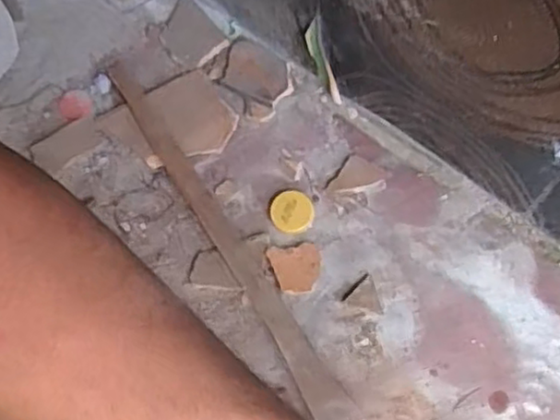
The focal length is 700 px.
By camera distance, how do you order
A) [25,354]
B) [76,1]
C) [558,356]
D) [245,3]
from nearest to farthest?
[25,354], [558,356], [245,3], [76,1]

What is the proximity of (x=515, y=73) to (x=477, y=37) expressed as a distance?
0.04 metres

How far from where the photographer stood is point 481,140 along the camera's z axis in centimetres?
57.8

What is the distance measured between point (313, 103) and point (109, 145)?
0.20 metres

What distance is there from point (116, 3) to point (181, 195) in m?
0.22

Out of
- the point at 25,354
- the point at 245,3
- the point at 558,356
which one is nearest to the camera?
the point at 25,354

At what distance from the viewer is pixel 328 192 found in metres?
0.65

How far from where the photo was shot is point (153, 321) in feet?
0.86

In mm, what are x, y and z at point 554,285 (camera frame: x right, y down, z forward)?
(245, 67, 613)

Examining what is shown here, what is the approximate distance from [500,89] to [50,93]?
0.43 meters

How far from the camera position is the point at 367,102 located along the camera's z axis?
0.65 m

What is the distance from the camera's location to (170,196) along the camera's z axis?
664 mm

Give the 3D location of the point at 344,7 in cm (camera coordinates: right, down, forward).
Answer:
(5.1, -15.7, 55.8)

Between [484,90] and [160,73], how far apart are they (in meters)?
0.33

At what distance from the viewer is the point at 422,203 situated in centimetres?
64.3

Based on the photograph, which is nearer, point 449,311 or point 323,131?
point 449,311

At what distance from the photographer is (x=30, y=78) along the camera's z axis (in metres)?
0.72

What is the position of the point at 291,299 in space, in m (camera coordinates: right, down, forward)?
(0.010, 0.081, 0.627)

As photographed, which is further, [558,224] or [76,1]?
[76,1]

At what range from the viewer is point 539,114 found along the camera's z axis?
500 mm

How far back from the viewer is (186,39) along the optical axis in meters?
0.71

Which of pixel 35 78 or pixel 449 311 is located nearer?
pixel 449 311
